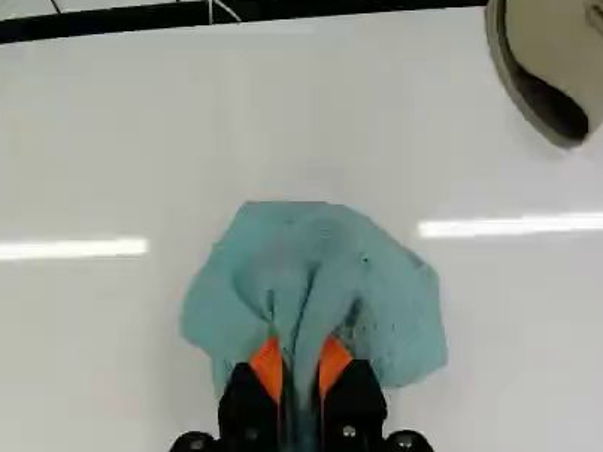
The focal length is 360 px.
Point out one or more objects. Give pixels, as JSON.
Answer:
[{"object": "towel", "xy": [312, 267]}]

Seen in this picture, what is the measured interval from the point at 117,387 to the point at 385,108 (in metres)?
0.348

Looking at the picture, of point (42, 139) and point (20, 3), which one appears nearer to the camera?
point (42, 139)

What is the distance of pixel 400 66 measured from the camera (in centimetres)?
39.2

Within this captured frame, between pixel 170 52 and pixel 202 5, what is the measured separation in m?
0.069

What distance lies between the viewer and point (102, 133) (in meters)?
0.355

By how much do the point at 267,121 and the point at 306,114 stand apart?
0.038 meters

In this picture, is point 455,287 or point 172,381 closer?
point 172,381

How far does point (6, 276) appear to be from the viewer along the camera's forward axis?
0.298m

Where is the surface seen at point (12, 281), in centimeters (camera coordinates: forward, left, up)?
(29.6, 24.7, -4.7)

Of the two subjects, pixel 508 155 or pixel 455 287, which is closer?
pixel 455 287

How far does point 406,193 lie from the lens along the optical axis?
335 millimetres

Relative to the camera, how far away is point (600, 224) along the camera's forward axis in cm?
32.5

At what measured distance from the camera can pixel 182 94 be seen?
0.374m

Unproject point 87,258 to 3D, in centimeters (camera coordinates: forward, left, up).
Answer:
(30.6, 18.5, -2.9)

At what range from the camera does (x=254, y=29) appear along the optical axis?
1.338 feet

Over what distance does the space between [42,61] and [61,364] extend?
1.004ft

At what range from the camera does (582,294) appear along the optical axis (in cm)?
29.9
